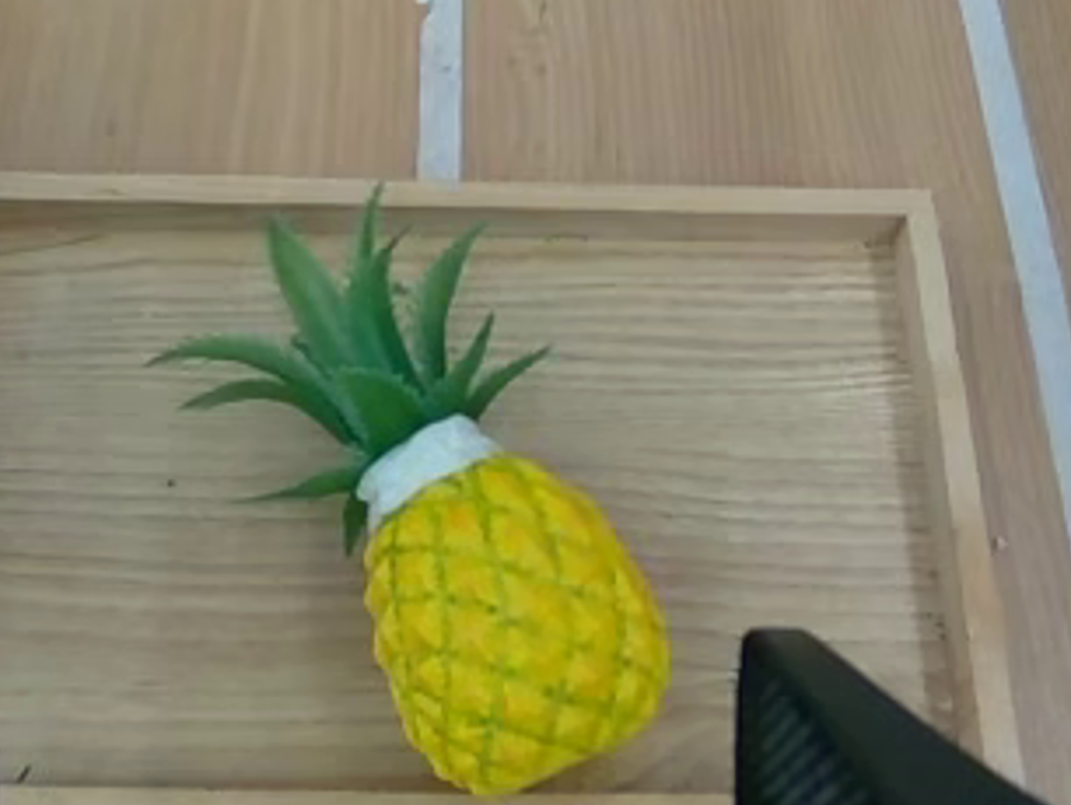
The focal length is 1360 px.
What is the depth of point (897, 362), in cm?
35.4
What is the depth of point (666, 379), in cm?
35.0
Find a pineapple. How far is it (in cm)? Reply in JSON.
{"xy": [516, 617], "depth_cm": 26.4}
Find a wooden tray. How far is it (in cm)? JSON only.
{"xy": [750, 390], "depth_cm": 35.0}
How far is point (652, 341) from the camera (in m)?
0.355
